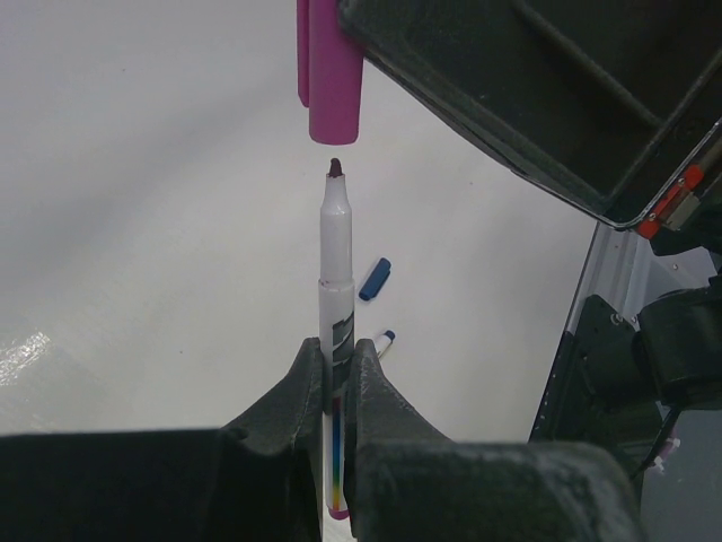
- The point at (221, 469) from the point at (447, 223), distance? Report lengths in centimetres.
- They're about 43.0 cm apart.
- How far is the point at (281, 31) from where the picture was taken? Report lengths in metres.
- It's roughly 0.456 m from the lens.
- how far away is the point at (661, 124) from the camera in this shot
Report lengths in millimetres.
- Maybe 104 mm.
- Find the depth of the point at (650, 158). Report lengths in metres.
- Close to 0.105 m.
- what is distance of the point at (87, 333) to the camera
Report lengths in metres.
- Roughly 0.259 m.
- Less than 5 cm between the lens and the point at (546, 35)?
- no
